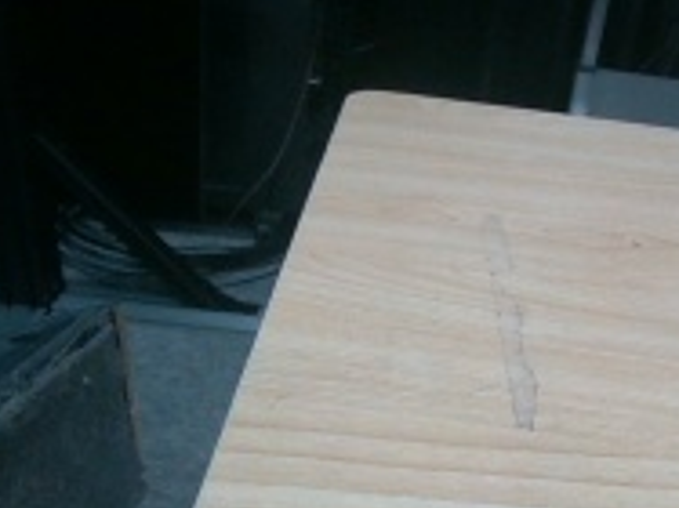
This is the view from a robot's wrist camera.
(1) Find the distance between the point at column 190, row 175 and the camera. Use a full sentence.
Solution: From the lens, the point at column 190, row 175 is about 5.2 feet away.
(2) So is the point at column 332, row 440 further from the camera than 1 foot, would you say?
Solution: No.
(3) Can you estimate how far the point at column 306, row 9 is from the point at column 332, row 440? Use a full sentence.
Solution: Between the point at column 332, row 440 and the point at column 306, row 9, the distance is 4.5 feet.
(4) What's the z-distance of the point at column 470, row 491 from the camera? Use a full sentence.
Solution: From the viewpoint of this photo, the point at column 470, row 491 is 0.6 feet away.
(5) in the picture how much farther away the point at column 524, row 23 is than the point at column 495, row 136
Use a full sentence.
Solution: Depth-wise, the point at column 524, row 23 exceeds the point at column 495, row 136 by 3.4 feet.
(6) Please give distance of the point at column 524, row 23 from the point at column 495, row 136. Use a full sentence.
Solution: Measured in 3D, the distance from the point at column 524, row 23 to the point at column 495, row 136 is 3.7 feet.
